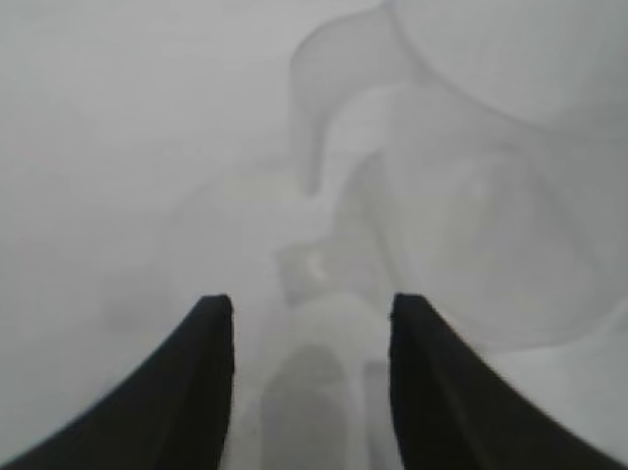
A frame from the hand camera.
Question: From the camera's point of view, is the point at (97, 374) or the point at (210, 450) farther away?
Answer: the point at (97, 374)

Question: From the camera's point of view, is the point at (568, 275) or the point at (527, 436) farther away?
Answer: the point at (568, 275)

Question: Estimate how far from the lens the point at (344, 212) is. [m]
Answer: 0.178 metres

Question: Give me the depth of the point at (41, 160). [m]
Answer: 0.189 metres

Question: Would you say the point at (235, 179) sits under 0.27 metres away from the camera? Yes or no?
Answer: yes

